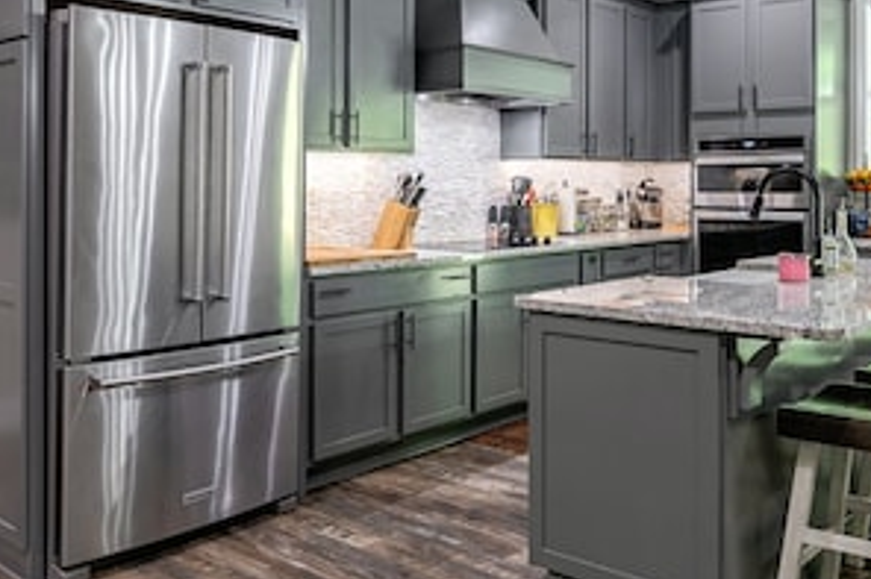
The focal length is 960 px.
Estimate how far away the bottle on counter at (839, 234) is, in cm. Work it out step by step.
Edges: (837, 204), (852, 272)
Actual span ~ 26.8 cm
Span in the image = sqrt((852 - 837)**2 + (272 - 204)**2) = 70 px
Depth = focal length * actual span / span in the image = 960 * 26.8 / 70 = 367.5 cm
